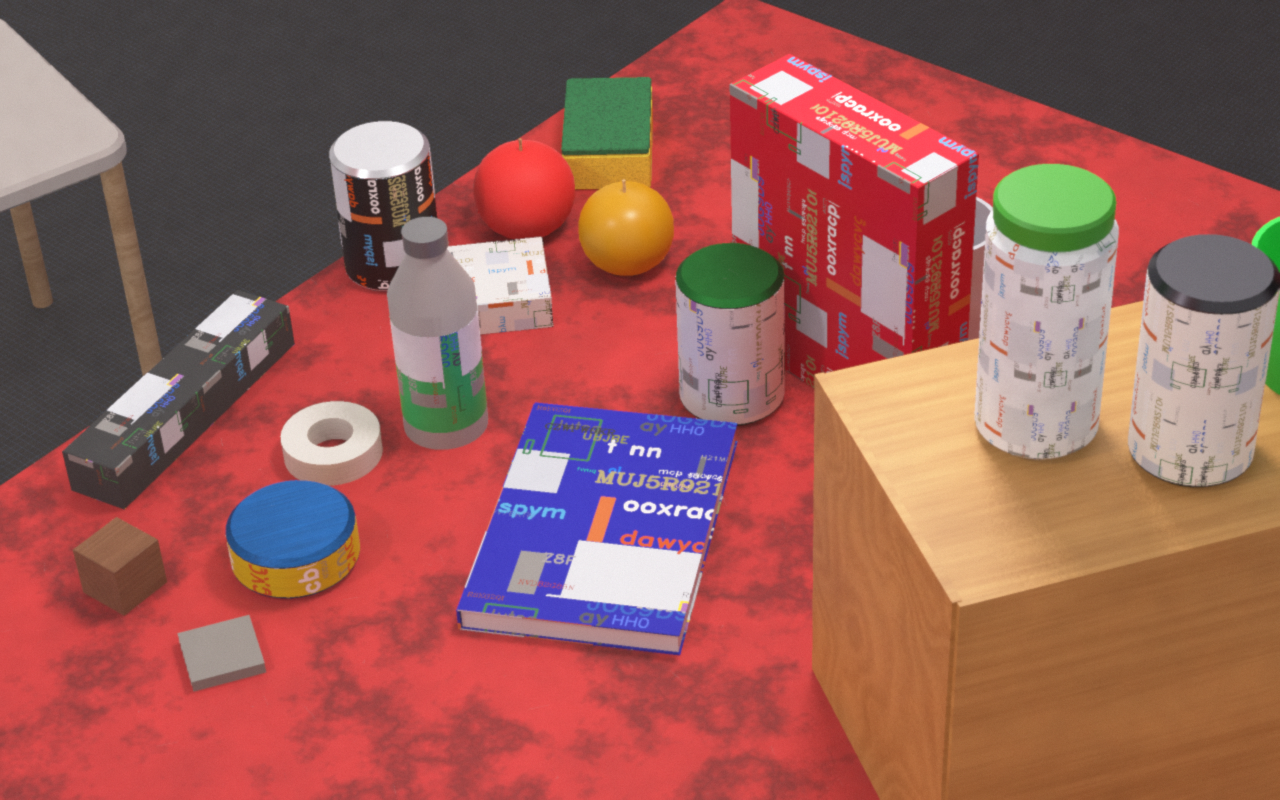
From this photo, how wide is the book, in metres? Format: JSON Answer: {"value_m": 0.15}
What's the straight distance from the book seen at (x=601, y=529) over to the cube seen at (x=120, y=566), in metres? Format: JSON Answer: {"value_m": 0.31}
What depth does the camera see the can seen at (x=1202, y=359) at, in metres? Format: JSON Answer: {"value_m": 1.23}
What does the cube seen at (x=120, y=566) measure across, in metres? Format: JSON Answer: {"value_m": 0.06}
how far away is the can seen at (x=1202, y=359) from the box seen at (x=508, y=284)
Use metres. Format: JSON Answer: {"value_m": 0.69}
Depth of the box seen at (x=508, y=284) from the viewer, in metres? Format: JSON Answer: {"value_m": 1.80}
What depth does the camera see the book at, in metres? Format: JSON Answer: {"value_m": 1.60}
